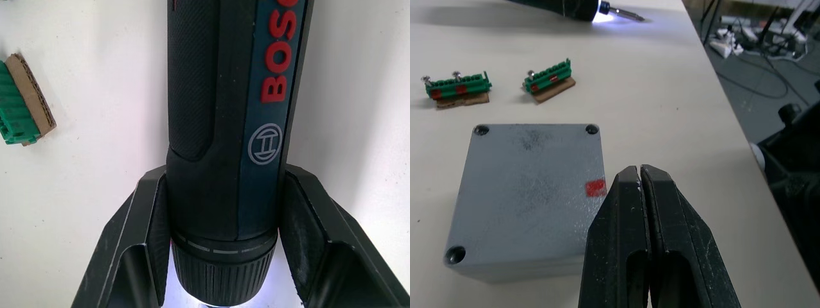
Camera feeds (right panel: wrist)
Give me the depth of the grey lid at (528, 186). 12.0 centimeters, roughly.
Estimate how far from the lens the spot at pixel (525, 99) is. About 22.4 centimeters from the camera.
Compute the depth of the spot at pixel (498, 225) in camera coordinates. I'd say 10.8 centimeters.
